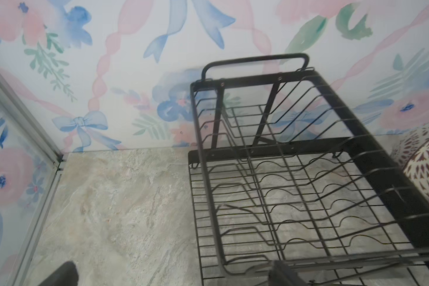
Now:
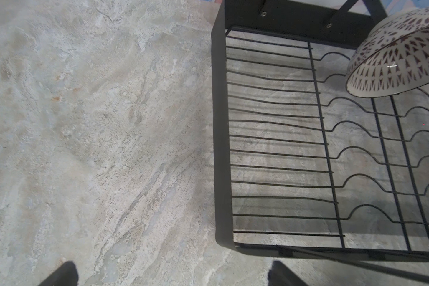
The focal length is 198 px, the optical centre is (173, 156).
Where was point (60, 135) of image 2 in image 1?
[110, 241]
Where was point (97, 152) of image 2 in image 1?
[130, 248]
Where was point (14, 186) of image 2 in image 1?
[87, 275]
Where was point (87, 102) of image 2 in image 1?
[123, 219]
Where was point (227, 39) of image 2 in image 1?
[199, 166]
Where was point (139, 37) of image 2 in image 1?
[149, 176]
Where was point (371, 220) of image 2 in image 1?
[315, 272]
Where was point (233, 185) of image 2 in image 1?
[212, 258]
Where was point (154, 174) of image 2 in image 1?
[163, 258]
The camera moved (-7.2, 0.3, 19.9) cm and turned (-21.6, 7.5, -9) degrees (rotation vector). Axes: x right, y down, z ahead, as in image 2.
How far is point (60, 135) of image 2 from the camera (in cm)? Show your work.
Same point in image 1: (110, 241)
Lens distortion: small, but non-square pixels can throw off triangulation
Estimated depth ≈ 23.5 cm
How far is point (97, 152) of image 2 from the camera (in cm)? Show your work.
Same point in image 1: (130, 248)
Lens distortion: small, but non-square pixels can throw off triangulation
Estimated depth ≈ 23.6 cm
